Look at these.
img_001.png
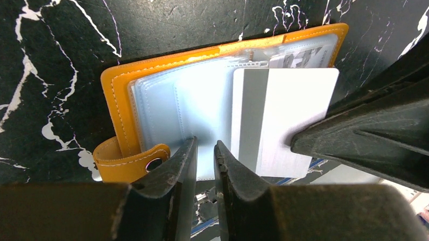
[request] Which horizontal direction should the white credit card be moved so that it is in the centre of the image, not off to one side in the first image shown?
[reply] Left
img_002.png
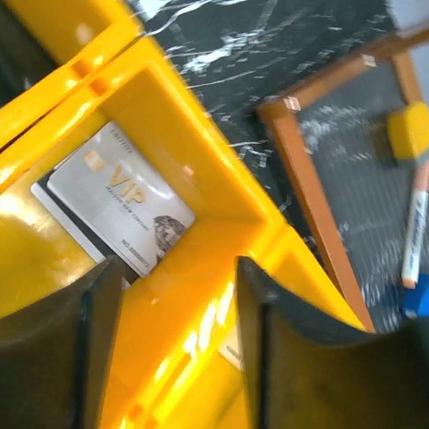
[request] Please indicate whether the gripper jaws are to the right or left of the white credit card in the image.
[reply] Right
